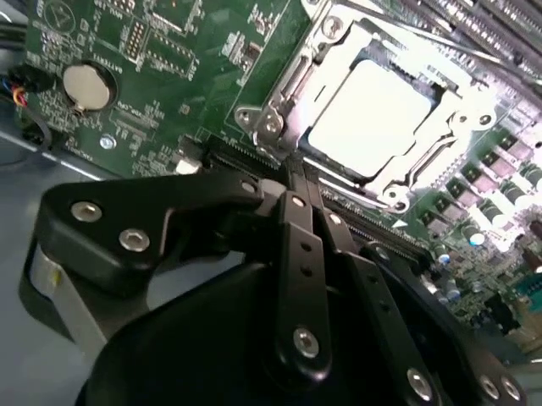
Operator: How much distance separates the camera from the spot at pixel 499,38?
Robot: 0.132 m
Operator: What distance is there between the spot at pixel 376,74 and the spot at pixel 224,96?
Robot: 0.065 m
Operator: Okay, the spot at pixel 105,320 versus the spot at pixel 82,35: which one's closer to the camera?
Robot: The spot at pixel 105,320
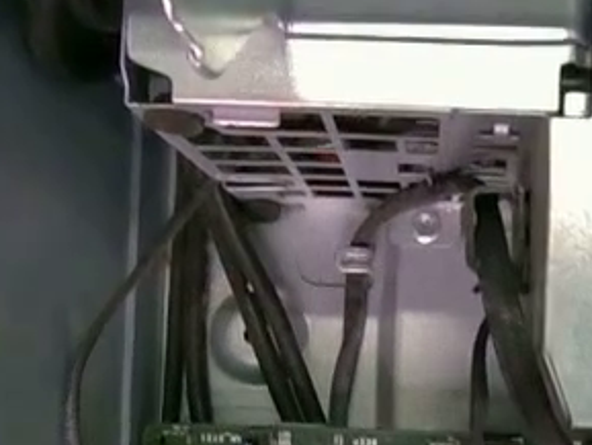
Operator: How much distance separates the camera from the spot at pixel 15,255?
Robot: 0.163 m
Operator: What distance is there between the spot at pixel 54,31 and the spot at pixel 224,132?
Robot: 0.034 m
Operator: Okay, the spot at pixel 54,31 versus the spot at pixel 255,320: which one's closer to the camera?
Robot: The spot at pixel 54,31
